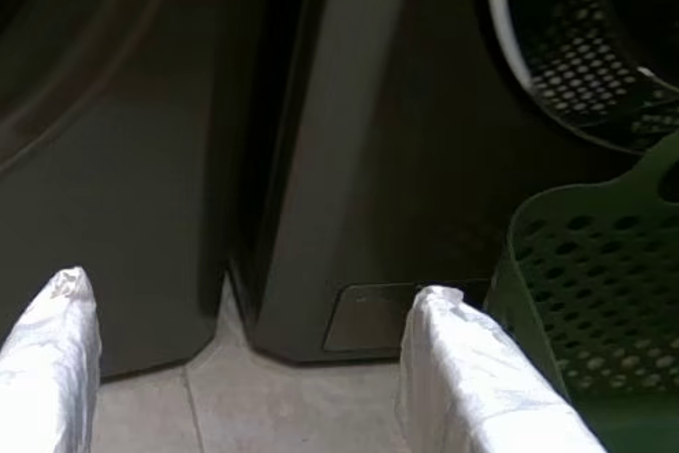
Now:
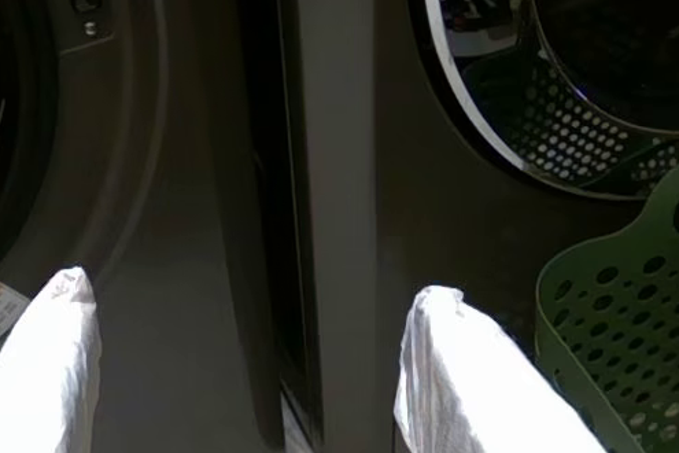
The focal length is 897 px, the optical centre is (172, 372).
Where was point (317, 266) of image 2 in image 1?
[298, 146]
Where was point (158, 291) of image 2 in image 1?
[130, 136]
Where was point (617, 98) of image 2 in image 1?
[646, 43]
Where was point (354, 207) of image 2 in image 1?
[353, 94]
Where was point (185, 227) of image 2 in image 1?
[174, 74]
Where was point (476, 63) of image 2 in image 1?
out of view
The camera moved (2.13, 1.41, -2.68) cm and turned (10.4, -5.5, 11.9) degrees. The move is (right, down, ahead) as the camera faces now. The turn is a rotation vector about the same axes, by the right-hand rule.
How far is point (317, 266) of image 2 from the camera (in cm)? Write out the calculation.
Match in image 1: (298, 146)
Lens distortion: small
Corrected for the turn = (298, 146) rotated by (-10.4, 5.5, -11.9) degrees = (349, 281)
Parallax in x = 349 − 317 = 32 px
Pixels from centre = 349 − 172 = 177 px
Depth = (focal length × move right − pixels from centre × move ahead) / parallax = (897 × 2.13 − 177 × (-2.68)) / 32 = (1910.61 − (-474.36)) / 32 = 2384.97 / 32 = 74.5 cm
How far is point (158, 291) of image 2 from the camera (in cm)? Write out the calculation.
Match in image 1: (130, 136)
Lens distortion: small
Corrected for the turn = (130, 136) rotated by (-10.4, 5.5, -11.9) degrees = (186, 308)
Parallax in x = 186 − 158 = 28 px
Pixels from centre = 186 − 172 = 14 px
Depth = (focal length × move right − pixels from centre × move ahead) / parallax = (897 × 2.13 − 14 × (-2.68)) / 28 = (1910.61 − (-37.52)) / 28 = 1948.13 / 28 = 69.6 cm
